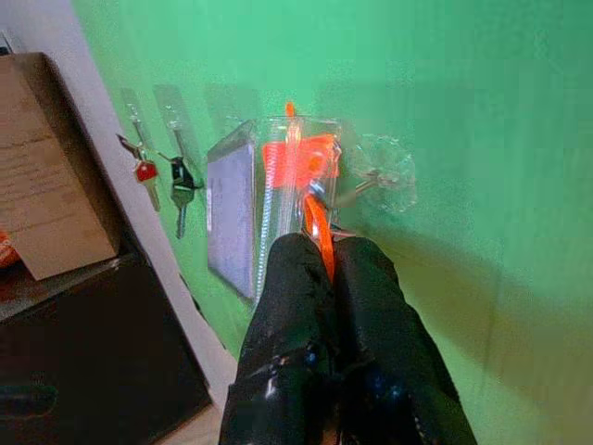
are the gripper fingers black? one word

Yes

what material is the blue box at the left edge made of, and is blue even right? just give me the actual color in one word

Brown

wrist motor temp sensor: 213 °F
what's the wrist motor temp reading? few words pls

213 °F

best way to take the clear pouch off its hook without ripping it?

Lift it gently off the hook

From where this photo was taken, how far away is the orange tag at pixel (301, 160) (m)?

0.117m.

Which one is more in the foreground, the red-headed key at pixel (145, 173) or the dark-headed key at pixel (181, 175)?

The dark-headed key.

